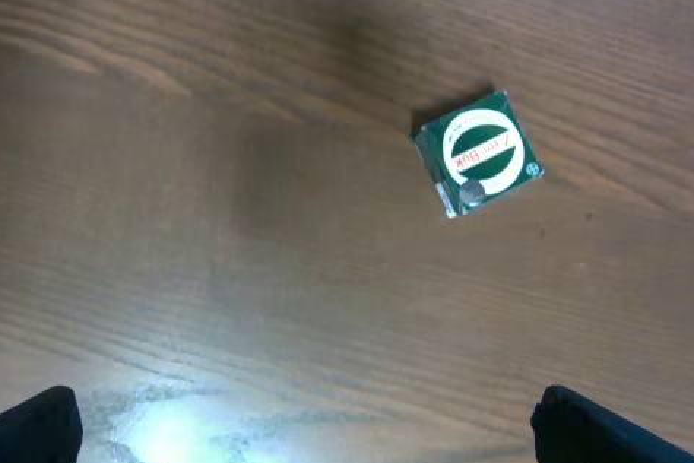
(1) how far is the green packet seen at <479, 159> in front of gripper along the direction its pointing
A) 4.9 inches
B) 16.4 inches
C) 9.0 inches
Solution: C) 9.0 inches
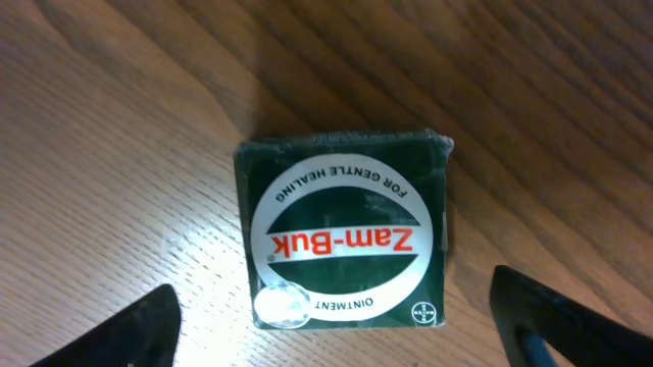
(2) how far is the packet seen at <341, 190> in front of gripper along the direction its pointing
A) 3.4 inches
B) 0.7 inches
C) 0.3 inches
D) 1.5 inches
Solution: B) 0.7 inches
